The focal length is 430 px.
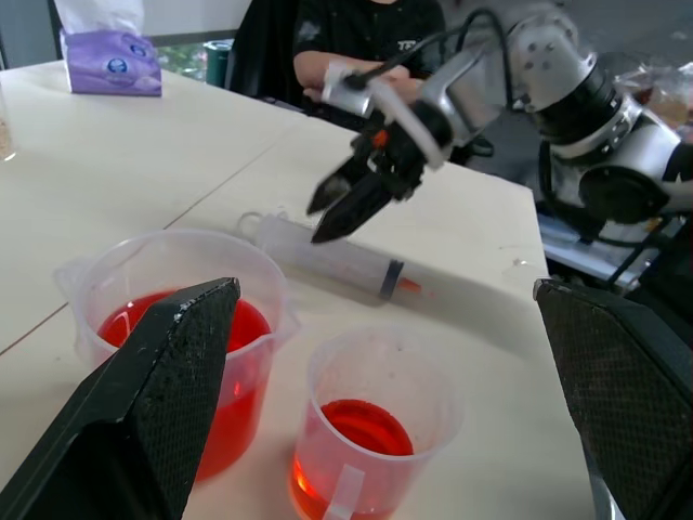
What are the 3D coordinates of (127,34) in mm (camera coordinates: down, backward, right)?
(-313, -580, -302)

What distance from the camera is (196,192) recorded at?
45.6 cm

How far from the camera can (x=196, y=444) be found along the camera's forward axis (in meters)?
0.075

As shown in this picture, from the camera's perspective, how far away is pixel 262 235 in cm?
40.1

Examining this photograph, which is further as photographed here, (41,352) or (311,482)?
(41,352)

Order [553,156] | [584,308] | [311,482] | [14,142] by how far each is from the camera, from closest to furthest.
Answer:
[584,308]
[311,482]
[553,156]
[14,142]

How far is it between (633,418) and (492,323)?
0.326 m

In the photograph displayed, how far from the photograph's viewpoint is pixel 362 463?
0.599 ft

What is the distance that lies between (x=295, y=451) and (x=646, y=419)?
22.0 centimetres

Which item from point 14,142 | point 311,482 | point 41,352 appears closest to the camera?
point 311,482

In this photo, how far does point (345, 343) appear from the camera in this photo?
0.240 meters

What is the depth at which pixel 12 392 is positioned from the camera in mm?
239

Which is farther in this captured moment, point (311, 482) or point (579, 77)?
point (579, 77)

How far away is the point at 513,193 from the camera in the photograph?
0.654 metres

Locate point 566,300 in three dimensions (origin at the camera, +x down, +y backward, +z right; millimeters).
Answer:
(8, -86, 45)

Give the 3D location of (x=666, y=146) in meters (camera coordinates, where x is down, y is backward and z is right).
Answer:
(-0.087, -0.318, 0.242)

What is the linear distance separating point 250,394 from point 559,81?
11.44 inches

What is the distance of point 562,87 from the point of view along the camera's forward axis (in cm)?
30.1

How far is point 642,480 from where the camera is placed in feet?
0.219

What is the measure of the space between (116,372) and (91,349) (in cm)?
13.6

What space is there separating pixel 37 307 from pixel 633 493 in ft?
1.121

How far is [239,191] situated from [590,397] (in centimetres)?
44.2
